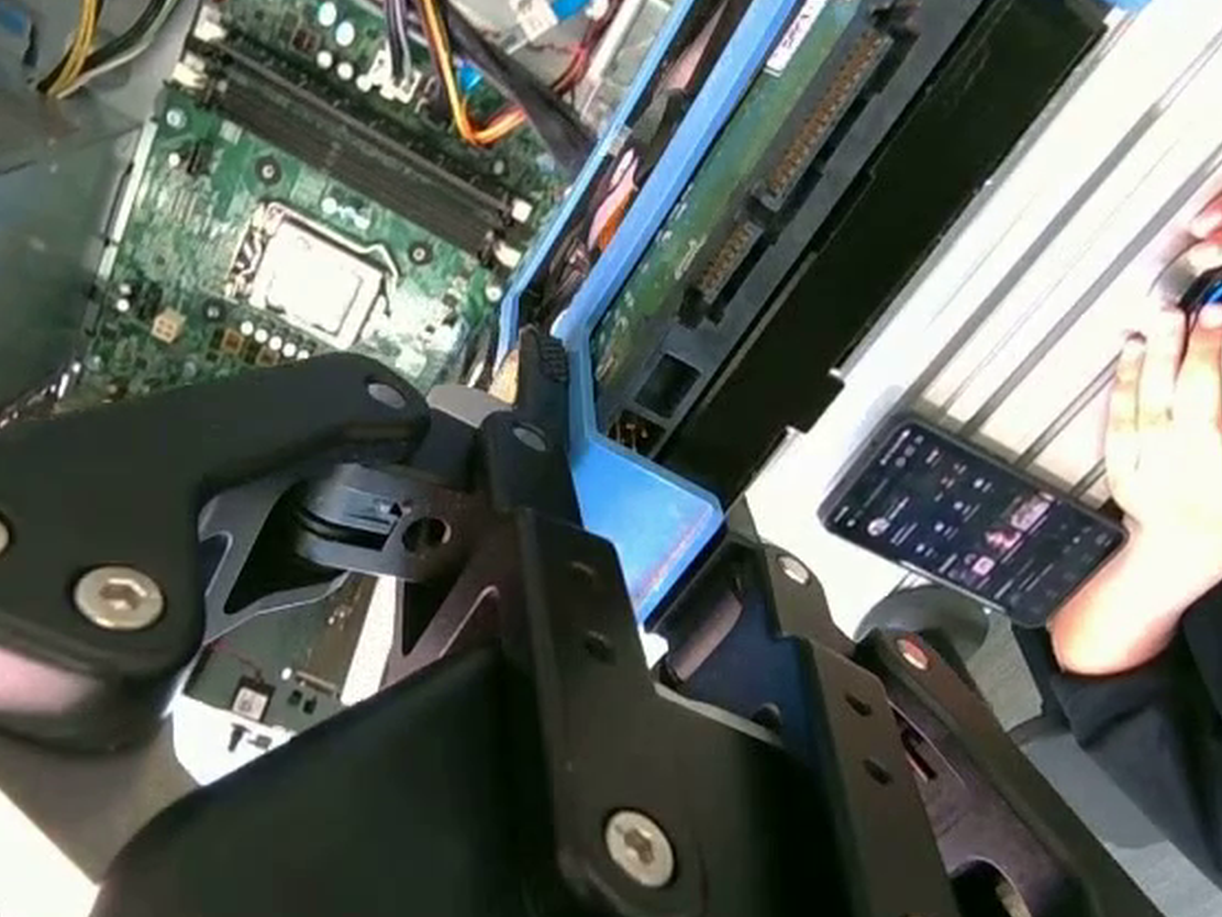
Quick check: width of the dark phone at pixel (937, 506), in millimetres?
Approximately 78 mm.
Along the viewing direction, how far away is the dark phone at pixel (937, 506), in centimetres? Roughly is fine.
Approximately 47 cm.
